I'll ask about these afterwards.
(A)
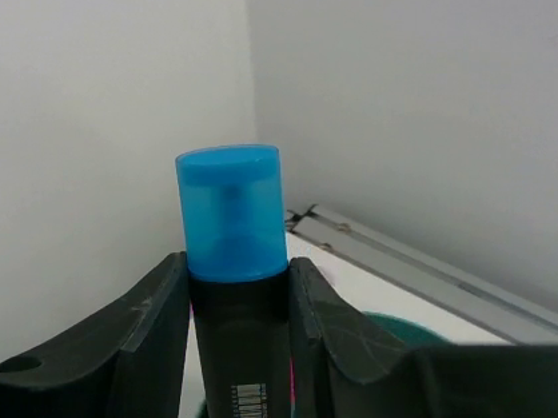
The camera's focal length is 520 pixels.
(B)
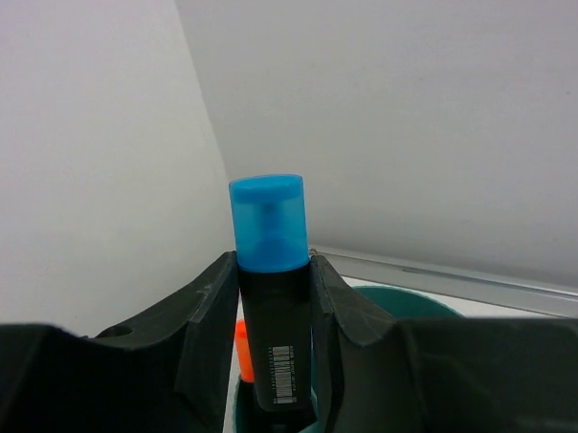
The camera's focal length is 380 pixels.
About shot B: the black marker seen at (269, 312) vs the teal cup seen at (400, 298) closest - the black marker
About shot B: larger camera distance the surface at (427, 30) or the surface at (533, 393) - the surface at (427, 30)
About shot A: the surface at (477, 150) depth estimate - 39.2 centimeters
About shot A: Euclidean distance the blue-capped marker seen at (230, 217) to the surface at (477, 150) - 31.5 centimeters
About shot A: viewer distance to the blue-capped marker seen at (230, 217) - 12.4 centimeters
